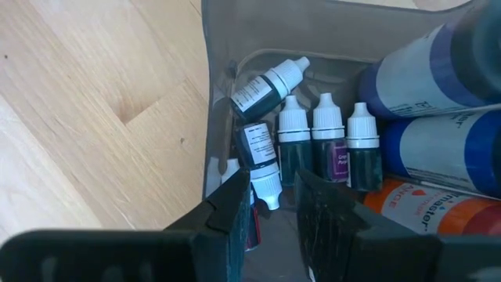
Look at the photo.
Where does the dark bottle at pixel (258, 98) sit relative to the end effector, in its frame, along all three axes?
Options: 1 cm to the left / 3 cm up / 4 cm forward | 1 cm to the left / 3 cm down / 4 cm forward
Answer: 1 cm to the left / 3 cm up / 4 cm forward
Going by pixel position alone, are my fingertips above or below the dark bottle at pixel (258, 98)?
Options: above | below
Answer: below
